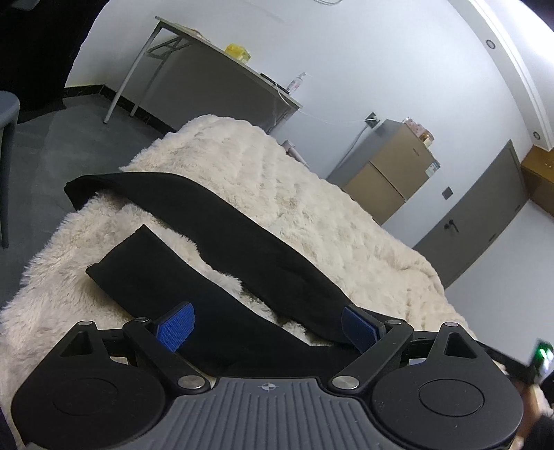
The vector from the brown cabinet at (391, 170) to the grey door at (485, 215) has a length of 1.46 m.
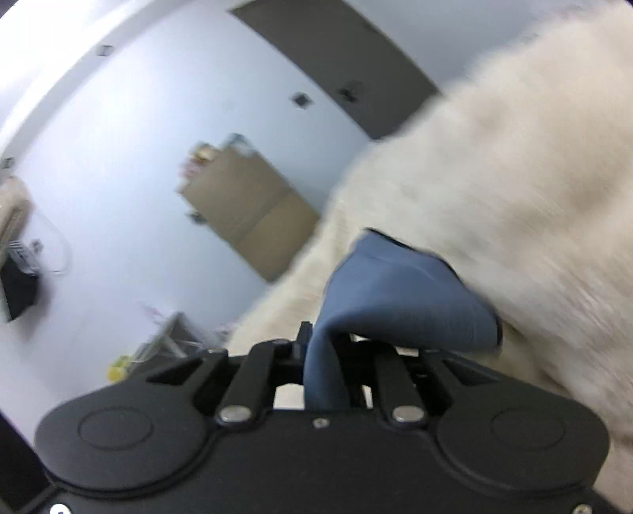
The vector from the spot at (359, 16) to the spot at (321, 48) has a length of 0.51 m.
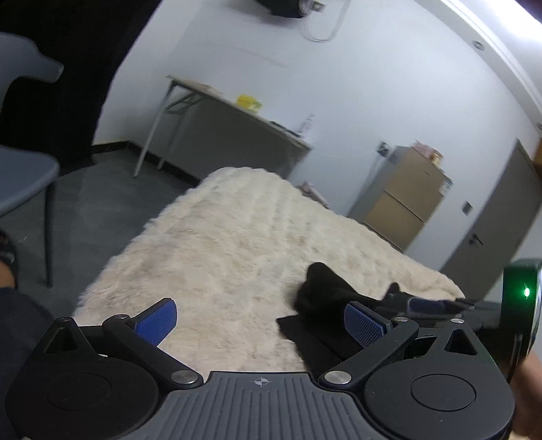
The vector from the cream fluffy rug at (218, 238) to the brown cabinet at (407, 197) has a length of 1.35 m.
